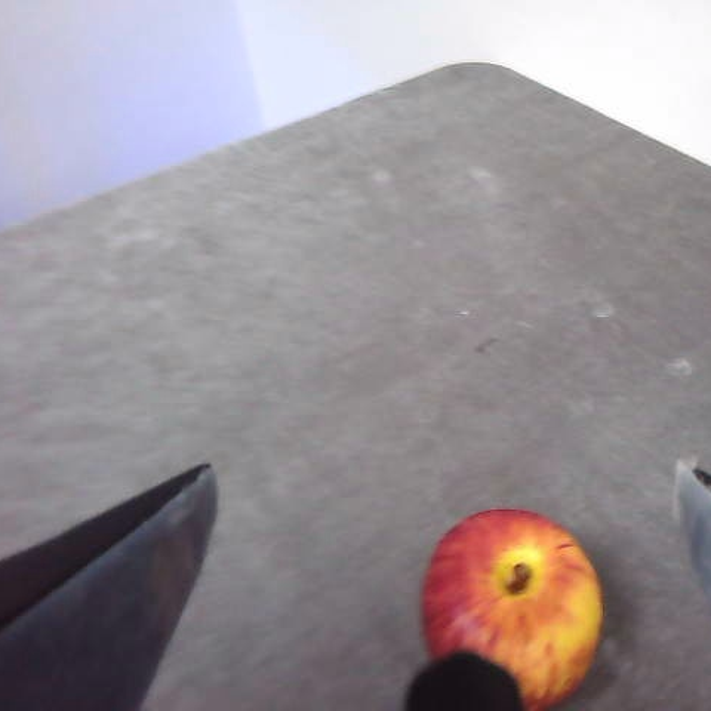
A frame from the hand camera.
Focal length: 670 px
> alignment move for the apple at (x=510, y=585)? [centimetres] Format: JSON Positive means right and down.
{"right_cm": 2.1, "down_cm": 10.1}
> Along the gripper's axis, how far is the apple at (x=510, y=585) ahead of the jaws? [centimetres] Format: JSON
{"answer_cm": 8.8}
